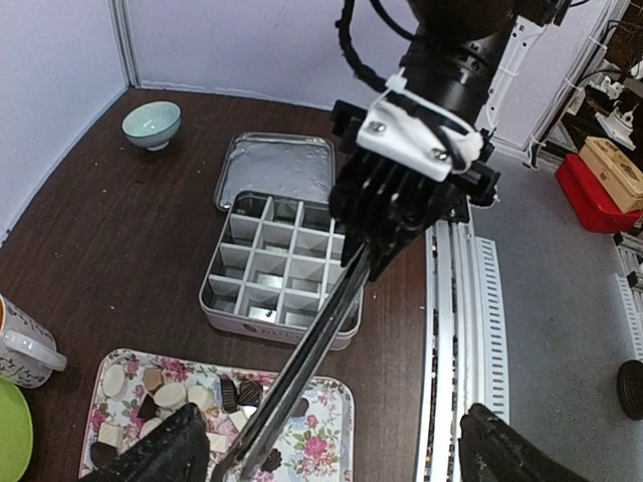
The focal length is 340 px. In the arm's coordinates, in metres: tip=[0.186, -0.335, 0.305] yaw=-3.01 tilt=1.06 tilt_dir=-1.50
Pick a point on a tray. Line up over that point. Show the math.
Tray: at (313, 444)
Going straight down, the gripper lands at: (304, 454)
Error right in the picture ≈ 0.010 m
Error up in the picture ≈ 0.012 m
Picture right, in the arm's axes = (cos(yaw), sin(yaw)) = (cos(-3.01), sin(-3.01)) = (-0.991, -0.131)
Picture up, in the arm's axes = (-sin(yaw), cos(yaw)) = (0.131, -0.991)
Move = error right × picture right + error up × picture up = 0.010 × (-0.991, -0.131) + 0.012 × (0.131, -0.991) = (-0.008, -0.013) m
Target = tip + move = (0.186, -0.335) + (-0.008, -0.013) = (0.178, -0.348) m
Distance to move = √((-0.008)² + (-0.013)²) = 0.015 m
Lined up already (within 0.02 m)? 0.015 < 0.02, so yes
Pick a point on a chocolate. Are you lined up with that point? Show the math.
Chocolate: at (251, 391)
Going straight down, the gripper lands at: (304, 454)
Error right in the picture ≈ -0.060 m
Error up in the picture ≈ 0.064 m
Picture right, in the arm's axes = (cos(yaw), sin(yaw)) = (cos(-3.01), sin(-3.01)) = (-0.991, -0.131)
Picture up, in the arm's axes = (-sin(yaw), cos(yaw)) = (0.131, -0.991)
Move = error right × picture right + error up × picture up = -0.060 × (-0.991, -0.131) + 0.064 × (0.131, -0.991) = (0.068, -0.056) m
Target = tip + move = (0.186, -0.335) + (0.068, -0.056) = (0.254, -0.391) m
Distance to move = √(0.068² + (-0.056)²) = 0.088 m
Lined up (within 0.02 m)? 0.088 ≥ 0.02, so no
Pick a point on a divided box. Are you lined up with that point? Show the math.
Divided box: at (275, 268)
Going straight down, the gripper lands at: (304, 454)
Error right in the picture ≈ -0.046 m
Error up in the picture ≈ 0.221 m
Picture right, in the arm's axes = (cos(yaw), sin(yaw)) = (cos(-3.01), sin(-3.01)) = (-0.991, -0.131)
Picture up, in the arm's axes = (-sin(yaw), cos(yaw)) = (0.131, -0.991)
Move = error right × picture right + error up × picture up = -0.046 × (-0.991, -0.131) + 0.221 × (0.131, -0.991) = (0.075, -0.213) m
Target = tip + move = (0.186, -0.335) + (0.075, -0.213) = (0.261, -0.548) m
Distance to move = √(0.075² + (-0.213)²) = 0.226 m
Lined up (within 0.02 m)? 0.226 ≥ 0.02, so no
